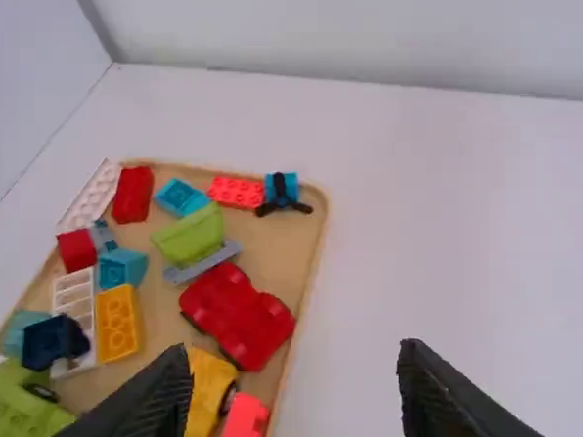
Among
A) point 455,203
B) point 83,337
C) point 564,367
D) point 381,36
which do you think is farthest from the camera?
point 381,36

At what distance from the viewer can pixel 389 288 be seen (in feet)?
1.112

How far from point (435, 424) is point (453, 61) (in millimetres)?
495

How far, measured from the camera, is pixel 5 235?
42.6 centimetres

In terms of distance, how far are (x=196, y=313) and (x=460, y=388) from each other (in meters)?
0.274

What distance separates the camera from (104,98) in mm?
549

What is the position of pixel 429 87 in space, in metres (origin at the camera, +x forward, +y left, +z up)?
(0.506, -0.184, 0.174)

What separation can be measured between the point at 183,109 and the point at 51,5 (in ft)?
0.667

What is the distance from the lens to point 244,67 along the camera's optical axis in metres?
0.562

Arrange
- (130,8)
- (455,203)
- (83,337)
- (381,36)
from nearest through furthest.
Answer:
1. (83,337)
2. (455,203)
3. (381,36)
4. (130,8)

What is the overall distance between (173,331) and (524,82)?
493mm

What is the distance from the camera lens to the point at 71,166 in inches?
18.71

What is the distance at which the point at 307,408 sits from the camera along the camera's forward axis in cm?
29.2

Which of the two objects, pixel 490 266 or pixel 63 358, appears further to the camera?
pixel 490 266

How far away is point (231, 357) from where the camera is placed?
29.6 centimetres

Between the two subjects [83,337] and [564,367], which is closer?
[564,367]

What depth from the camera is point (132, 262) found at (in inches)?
13.96

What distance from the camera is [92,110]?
535mm

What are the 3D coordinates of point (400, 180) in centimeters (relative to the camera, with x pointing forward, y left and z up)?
(40.5, -11.6, 4.0)

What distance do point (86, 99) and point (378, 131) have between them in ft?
1.369

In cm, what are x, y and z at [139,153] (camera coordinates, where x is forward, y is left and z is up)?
(47.4, 18.9, 8.0)

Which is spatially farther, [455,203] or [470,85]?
[470,85]

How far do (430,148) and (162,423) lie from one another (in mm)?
412
